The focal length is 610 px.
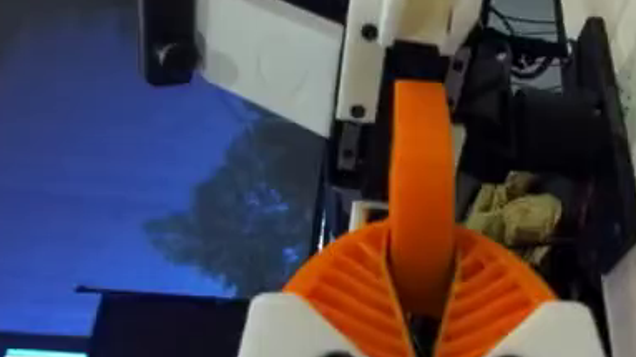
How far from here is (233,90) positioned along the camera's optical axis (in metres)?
0.350

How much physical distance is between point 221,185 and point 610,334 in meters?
2.401

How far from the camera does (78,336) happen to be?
2.405m

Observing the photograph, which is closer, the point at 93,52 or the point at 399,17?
the point at 399,17

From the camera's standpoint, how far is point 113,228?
8.562ft

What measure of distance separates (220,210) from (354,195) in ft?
7.754

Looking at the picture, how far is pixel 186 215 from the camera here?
2.642 meters

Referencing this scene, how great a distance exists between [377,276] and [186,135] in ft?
8.916

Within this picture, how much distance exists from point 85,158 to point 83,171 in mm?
64

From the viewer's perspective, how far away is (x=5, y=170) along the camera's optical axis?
8.913 feet

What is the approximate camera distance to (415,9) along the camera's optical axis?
0.248 meters

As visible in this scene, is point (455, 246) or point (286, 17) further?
point (286, 17)

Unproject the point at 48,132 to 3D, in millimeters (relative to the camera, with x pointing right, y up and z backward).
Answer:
(-1131, 195, -2806)

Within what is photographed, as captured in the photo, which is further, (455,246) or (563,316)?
(455,246)

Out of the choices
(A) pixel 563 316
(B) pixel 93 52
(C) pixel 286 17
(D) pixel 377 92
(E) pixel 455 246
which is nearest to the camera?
(A) pixel 563 316

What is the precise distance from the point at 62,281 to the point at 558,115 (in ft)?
7.960

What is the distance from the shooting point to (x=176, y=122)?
2846mm

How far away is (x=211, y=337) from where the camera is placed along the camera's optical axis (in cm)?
185.3

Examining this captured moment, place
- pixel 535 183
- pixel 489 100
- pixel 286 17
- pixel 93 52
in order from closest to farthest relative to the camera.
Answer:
pixel 286 17, pixel 489 100, pixel 535 183, pixel 93 52

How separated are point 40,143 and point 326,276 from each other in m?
2.859

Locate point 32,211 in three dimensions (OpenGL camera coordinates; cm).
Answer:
(-113.1, -13.7, -263.7)

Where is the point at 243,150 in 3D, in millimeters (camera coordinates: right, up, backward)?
(-322, 124, -2788)

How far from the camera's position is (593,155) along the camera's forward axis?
1.329ft
